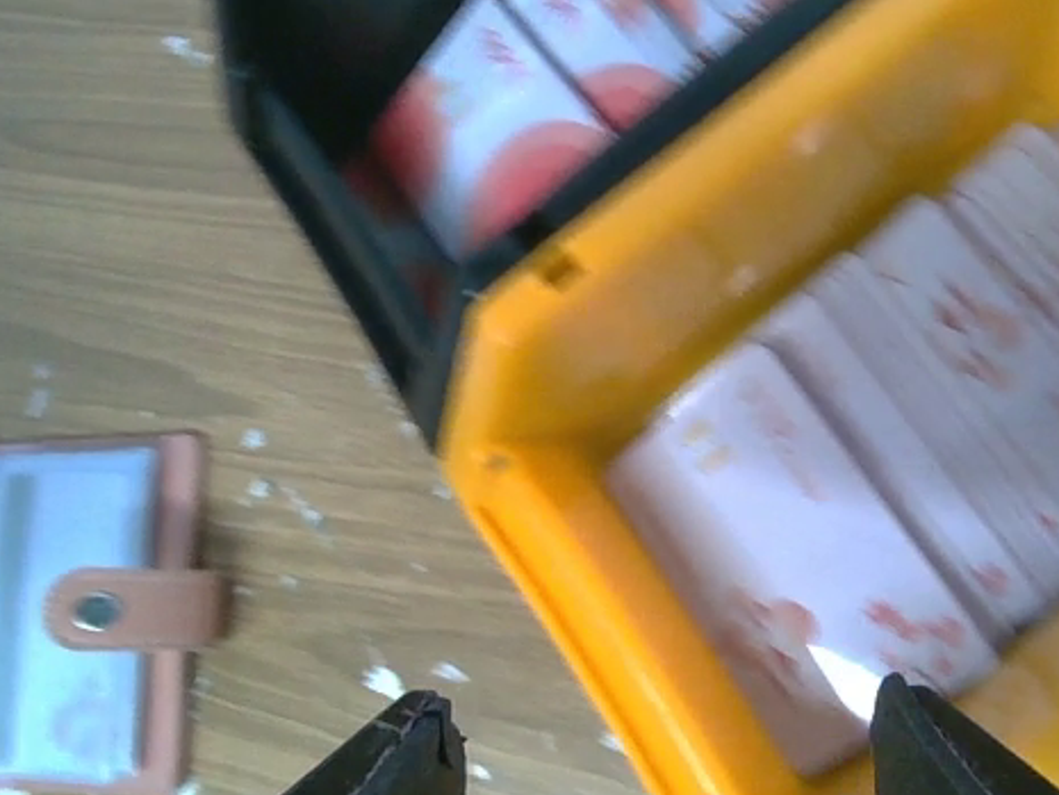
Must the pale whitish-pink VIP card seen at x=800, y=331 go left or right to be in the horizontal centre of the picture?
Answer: left
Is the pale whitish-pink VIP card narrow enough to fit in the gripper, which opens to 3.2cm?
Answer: yes
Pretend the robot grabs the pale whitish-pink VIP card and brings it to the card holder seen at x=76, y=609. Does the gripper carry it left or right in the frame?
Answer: left
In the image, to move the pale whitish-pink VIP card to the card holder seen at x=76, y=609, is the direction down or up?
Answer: down
